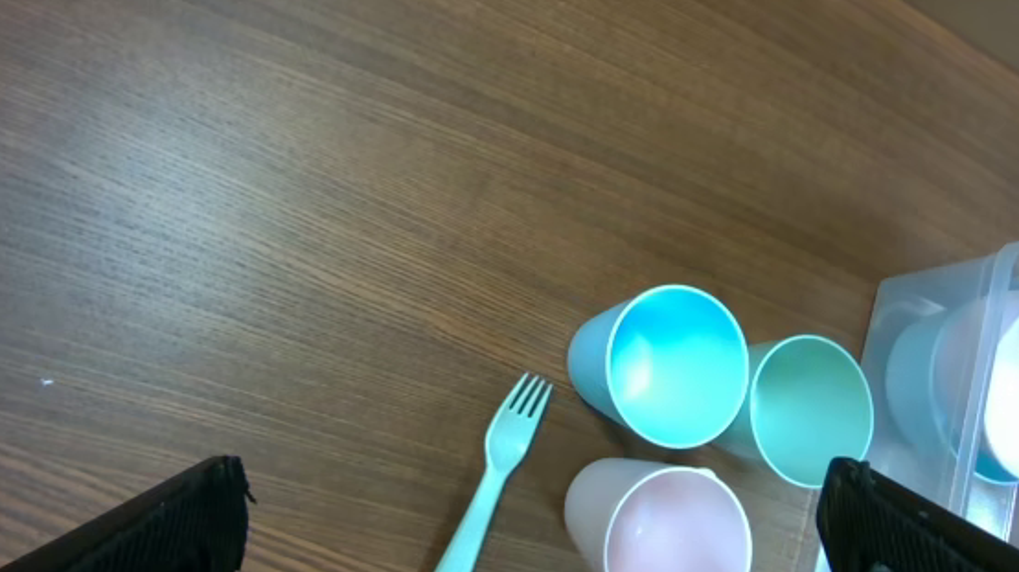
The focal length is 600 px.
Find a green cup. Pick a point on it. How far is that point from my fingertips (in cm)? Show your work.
Where the fingertips would meet: at (530, 486), depth ≈ 9.5 cm
Green cup: at (802, 423), depth ≈ 33.5 cm
Ahead = object depth − fingertip depth = 33.5 − 9.5 = 24.0 cm
Right of the fingertips ≈ 15.1 cm
Down from the fingertips ≈ 5.0 cm
Total distance = √(ahead² + right² + down²) = √(24.0² + 15.1² + 5.0²) = 28.8 cm
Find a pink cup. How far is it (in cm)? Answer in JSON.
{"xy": [655, 519], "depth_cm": 29.2}
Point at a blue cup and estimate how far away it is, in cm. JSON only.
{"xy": [659, 350], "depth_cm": 35.2}
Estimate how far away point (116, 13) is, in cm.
30.6
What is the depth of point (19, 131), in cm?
28.8
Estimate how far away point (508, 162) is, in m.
0.358
